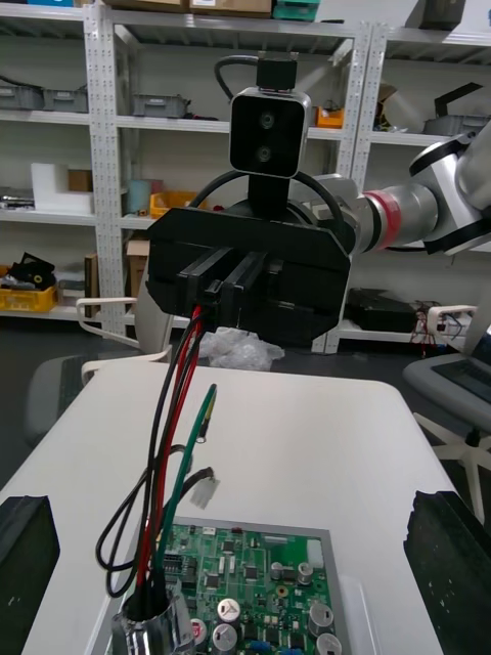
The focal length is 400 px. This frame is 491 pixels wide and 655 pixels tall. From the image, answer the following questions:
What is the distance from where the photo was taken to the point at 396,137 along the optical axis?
2.261 m

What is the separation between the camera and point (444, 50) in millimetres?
2231

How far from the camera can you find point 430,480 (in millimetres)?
679

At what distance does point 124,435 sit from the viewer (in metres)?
0.741

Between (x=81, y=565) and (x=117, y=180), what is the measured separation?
223.6 cm

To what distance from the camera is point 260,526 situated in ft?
1.336

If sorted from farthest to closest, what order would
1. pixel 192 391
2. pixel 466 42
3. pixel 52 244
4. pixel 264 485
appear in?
pixel 52 244, pixel 466 42, pixel 192 391, pixel 264 485

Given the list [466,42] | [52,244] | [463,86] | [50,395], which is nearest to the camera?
[50,395]

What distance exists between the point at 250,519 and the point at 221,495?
0.200 ft

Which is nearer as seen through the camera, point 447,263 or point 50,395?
point 50,395

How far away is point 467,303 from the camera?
2894 millimetres

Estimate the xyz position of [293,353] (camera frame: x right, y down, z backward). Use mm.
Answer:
(346, 188, -2734)

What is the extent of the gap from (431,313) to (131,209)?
6.150 feet

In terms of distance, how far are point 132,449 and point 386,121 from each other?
2.388 m

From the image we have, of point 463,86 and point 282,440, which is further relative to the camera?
point 463,86

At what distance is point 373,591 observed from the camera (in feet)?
1.608

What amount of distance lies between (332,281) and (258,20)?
8.040 ft

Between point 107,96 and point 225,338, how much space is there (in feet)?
5.033

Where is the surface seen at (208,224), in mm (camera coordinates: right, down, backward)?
(-19, -57, -227)

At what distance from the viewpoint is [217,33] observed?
2.189m

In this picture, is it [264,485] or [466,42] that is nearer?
[264,485]

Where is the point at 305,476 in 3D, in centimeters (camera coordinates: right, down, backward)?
(10.6, 25.2, -66.9)

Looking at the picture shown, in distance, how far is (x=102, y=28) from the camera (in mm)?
2089
